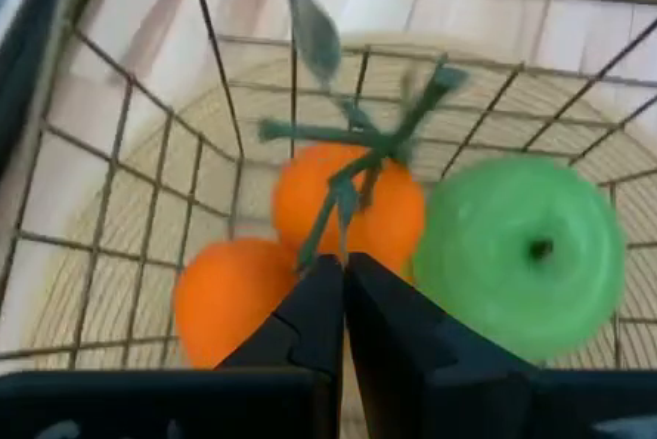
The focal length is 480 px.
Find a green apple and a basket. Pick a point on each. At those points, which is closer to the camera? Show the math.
Green apple: at (518, 260), depth: about 17.0 cm
Basket: at (177, 178), depth: about 25.1 cm
Depths: 17.0 < 25.1
Answer: green apple
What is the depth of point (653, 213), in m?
0.242
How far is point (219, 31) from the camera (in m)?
0.272
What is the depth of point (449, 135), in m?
0.255
